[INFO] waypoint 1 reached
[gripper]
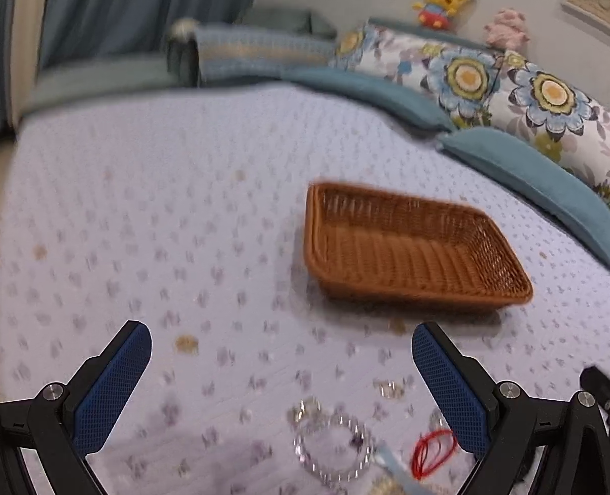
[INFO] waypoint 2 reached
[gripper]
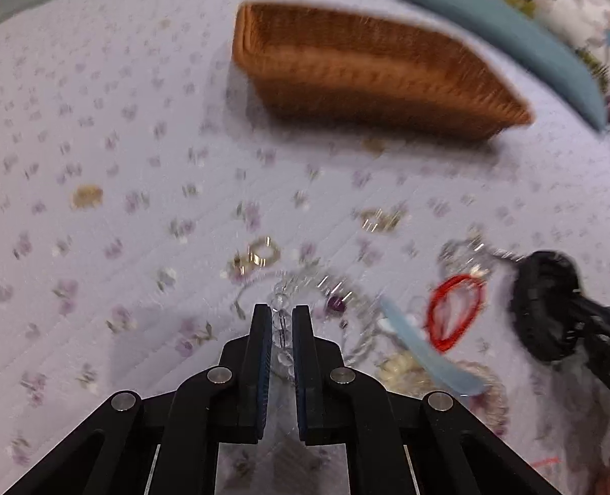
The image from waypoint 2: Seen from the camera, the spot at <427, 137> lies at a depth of 0.274 metres.
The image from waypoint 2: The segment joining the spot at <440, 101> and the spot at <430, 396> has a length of 0.214 metres.
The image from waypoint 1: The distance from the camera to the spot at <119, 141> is 0.534 metres.
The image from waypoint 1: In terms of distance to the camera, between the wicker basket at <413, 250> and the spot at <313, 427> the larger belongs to the wicker basket at <413, 250>.
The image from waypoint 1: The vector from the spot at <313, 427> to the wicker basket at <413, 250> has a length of 0.285 metres.
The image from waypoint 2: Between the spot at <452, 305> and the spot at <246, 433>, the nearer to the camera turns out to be the spot at <246, 433>.
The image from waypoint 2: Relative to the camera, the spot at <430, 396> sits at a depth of 0.071 metres.
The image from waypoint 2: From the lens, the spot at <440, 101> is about 0.206 metres away.
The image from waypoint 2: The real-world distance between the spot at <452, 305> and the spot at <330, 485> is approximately 0.125 metres.
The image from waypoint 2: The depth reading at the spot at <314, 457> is 0.117 metres.
